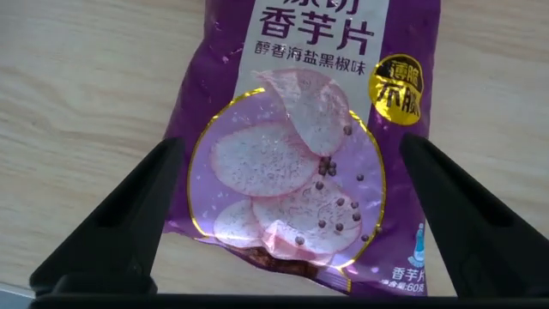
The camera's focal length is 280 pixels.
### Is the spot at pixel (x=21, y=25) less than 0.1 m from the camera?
No.

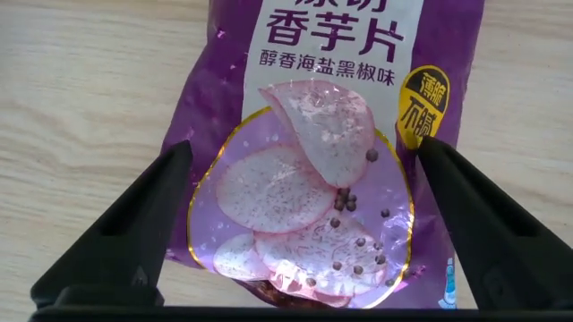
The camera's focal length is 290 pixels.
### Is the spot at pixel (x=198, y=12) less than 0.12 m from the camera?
No.

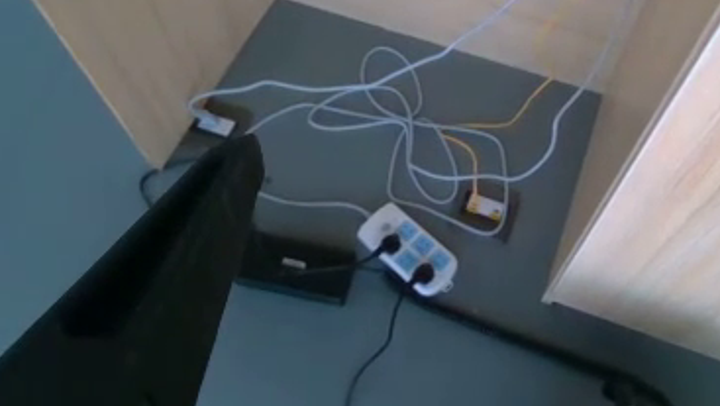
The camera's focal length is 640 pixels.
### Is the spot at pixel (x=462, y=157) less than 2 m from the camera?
Yes.

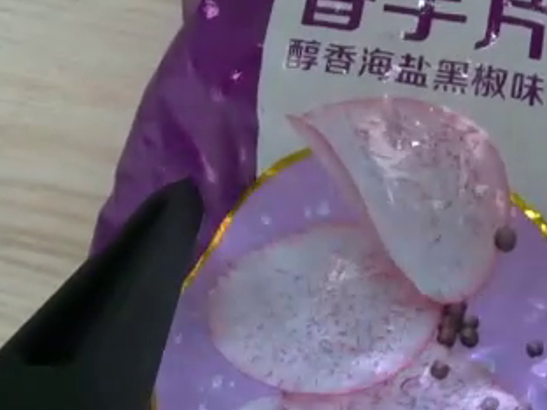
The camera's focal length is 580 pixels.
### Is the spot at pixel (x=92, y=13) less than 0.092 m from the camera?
No.

